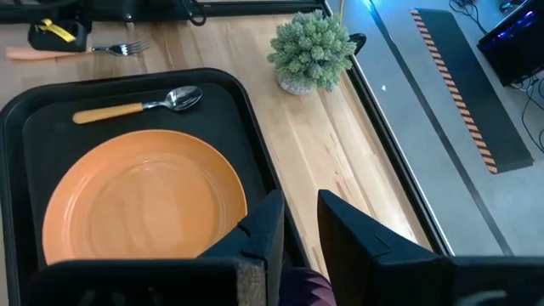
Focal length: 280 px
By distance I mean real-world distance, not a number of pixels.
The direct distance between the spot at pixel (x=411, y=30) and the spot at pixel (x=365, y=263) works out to 2581 millimetres.
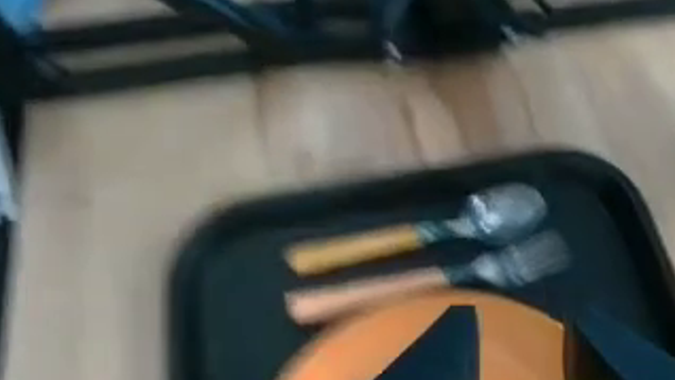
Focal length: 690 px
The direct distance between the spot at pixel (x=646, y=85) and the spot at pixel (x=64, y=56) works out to 514 millimetres.
